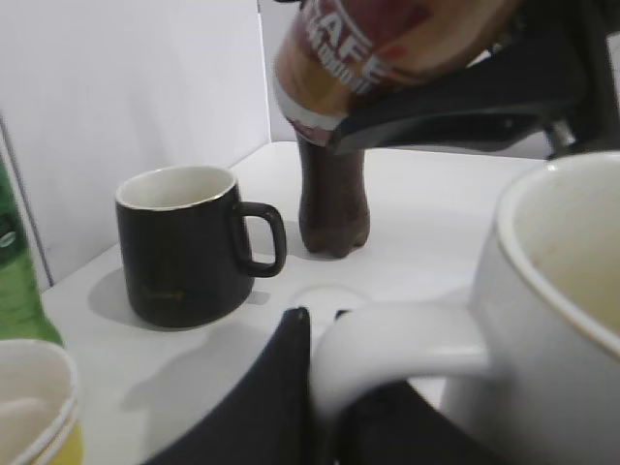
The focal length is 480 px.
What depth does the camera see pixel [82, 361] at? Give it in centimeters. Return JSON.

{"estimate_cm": 30.1}

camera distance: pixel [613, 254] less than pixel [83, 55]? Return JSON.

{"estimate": true}

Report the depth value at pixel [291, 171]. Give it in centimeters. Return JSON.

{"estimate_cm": 59.3}

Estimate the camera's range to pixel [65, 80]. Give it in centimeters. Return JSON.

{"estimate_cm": 37.4}

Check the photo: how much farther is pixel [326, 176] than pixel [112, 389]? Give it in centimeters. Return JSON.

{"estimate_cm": 9.2}

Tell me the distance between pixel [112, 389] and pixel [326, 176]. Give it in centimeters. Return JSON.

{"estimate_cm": 20.5}

